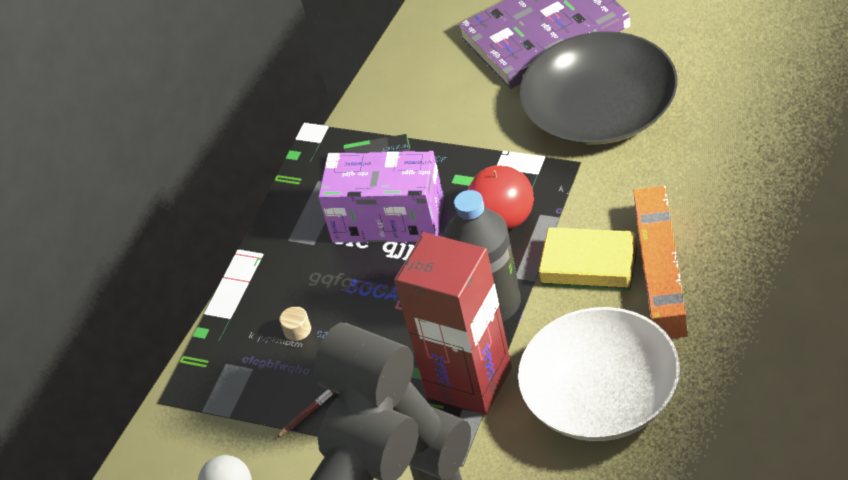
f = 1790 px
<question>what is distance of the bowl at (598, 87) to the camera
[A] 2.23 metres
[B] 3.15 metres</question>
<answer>A</answer>
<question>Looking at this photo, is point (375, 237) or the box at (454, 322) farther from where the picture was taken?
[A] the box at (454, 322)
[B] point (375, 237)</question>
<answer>B</answer>
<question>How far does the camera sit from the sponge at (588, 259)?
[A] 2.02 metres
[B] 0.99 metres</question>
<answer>A</answer>
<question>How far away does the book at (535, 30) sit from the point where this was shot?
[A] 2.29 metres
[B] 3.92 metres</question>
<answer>A</answer>
